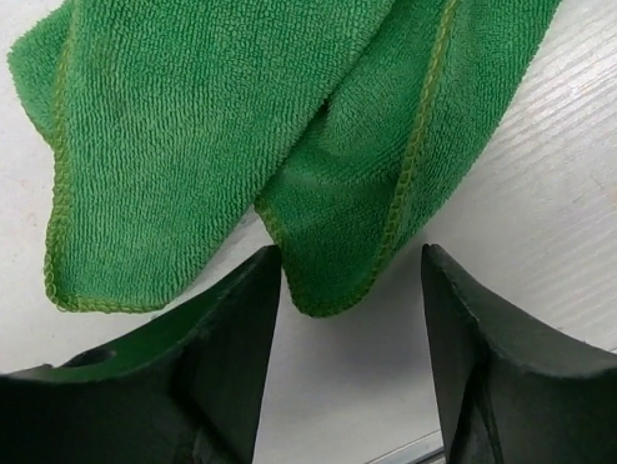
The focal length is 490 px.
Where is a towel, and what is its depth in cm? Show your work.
Location: (247, 56)
Endpoints: (18, 93), (515, 93)
Span in the image = 515 - 18 = 497 px
Actual span ≈ 13.4 cm
Depth = focal length * actual span / span in the image = 490 * 13.4 / 497 = 13.2 cm
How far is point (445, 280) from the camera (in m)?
0.111
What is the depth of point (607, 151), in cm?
14.4
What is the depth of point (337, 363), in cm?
16.4
